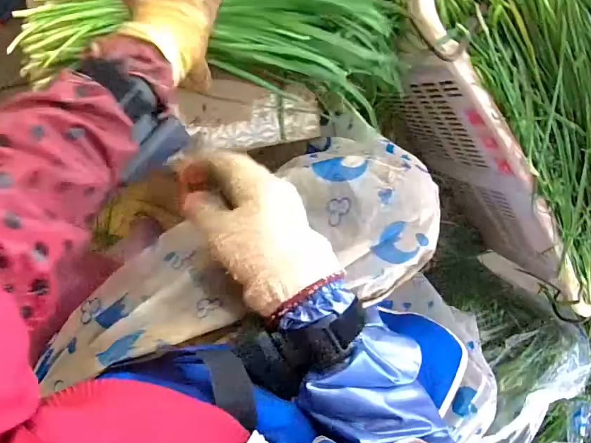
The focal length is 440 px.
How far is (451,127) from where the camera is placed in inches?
27.12

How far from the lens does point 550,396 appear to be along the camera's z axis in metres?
0.585

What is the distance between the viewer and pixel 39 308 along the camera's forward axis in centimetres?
20.9

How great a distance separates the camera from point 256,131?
528mm

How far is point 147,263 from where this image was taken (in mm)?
409

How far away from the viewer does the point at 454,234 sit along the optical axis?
40.54 inches

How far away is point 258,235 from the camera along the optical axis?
0.303 metres

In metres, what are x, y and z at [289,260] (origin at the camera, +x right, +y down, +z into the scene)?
(-0.004, 0.028, 0.311)

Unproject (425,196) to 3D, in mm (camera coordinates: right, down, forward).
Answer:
(128, -24, 408)

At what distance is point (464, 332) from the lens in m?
0.649

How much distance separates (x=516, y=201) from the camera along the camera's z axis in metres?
0.664

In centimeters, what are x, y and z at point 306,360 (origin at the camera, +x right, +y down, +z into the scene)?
(1.2, 10.1, 31.1)
